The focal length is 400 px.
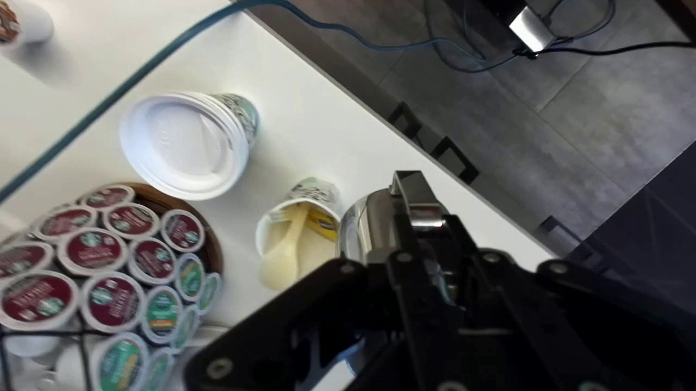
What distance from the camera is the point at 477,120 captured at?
3.940ft

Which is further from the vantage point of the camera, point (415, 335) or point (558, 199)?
point (558, 199)

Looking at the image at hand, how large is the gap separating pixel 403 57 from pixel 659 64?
72.5 centimetres

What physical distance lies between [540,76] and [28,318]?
1243 millimetres

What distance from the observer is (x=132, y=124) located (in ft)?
1.040

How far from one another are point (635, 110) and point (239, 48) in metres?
1.228

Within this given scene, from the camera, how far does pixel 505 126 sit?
3.958 ft

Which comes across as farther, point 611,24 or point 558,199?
point 558,199

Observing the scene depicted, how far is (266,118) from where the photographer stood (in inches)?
17.31

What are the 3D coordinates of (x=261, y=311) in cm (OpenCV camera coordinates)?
(-2.3, 2.9, 10.1)

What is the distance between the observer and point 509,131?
121.1 centimetres

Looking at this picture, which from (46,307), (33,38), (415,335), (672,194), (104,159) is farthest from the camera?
(672,194)

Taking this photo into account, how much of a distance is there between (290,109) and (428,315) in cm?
37.4

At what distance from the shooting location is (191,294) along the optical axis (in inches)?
17.15

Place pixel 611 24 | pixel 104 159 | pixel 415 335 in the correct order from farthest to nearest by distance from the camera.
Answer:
pixel 611 24
pixel 104 159
pixel 415 335

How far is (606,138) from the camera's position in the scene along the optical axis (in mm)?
1211

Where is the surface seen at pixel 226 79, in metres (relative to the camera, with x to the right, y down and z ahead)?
(-0.133, -0.126, 0.426)

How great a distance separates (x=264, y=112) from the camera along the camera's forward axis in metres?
0.437

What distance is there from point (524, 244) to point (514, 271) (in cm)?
40.7

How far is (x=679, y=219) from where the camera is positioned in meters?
1.294

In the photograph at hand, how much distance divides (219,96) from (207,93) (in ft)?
0.189

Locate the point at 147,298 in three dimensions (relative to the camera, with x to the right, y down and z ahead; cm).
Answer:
(-19.0, 9.5, 37.2)

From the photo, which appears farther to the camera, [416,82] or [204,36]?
[416,82]
